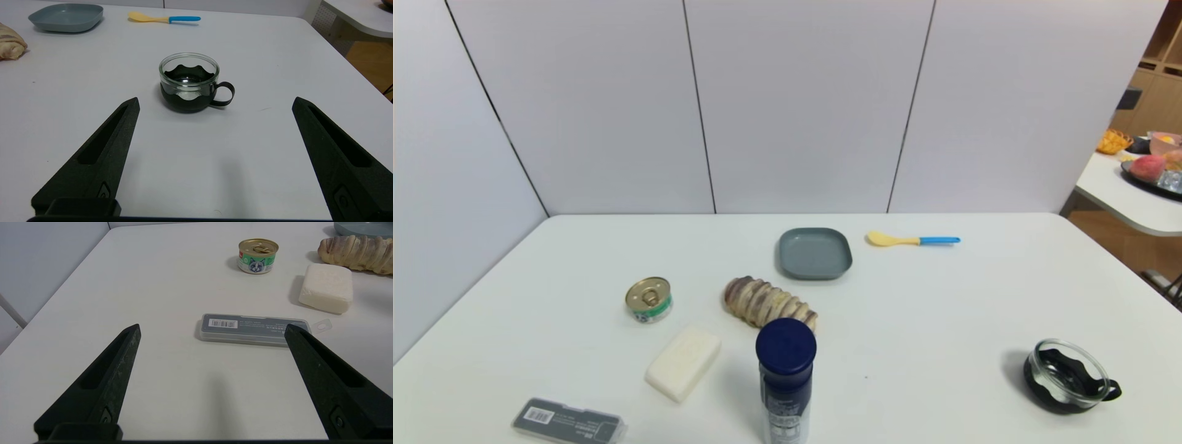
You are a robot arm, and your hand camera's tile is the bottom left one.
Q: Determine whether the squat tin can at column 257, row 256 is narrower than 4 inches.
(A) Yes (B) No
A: (A)
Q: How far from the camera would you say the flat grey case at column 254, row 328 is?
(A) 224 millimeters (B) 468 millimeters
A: (A)
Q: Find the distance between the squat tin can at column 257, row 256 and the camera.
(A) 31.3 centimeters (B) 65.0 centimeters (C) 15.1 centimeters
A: (A)
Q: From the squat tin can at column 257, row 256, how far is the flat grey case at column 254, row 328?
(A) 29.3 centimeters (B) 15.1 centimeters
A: (B)
